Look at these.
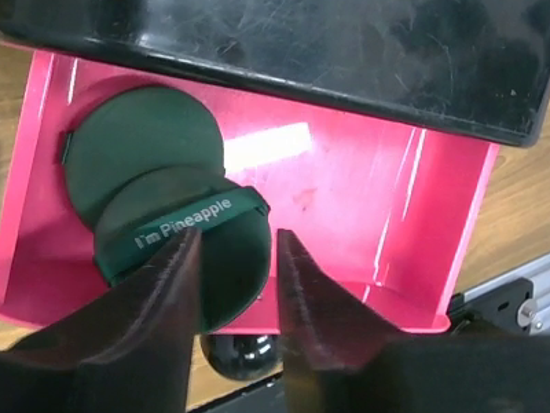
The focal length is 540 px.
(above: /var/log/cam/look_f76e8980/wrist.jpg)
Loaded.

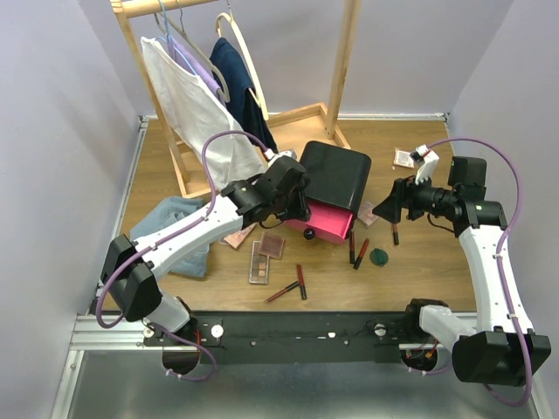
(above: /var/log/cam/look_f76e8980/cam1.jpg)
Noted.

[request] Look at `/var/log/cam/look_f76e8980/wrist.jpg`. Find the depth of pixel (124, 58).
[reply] Maybe 114mm.
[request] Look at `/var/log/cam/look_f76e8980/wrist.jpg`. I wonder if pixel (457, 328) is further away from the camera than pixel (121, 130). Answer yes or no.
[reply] yes
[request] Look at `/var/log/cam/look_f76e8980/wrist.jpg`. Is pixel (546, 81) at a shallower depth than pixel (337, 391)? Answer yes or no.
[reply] no
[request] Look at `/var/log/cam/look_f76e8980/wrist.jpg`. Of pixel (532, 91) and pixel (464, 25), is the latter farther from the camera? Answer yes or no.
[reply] no
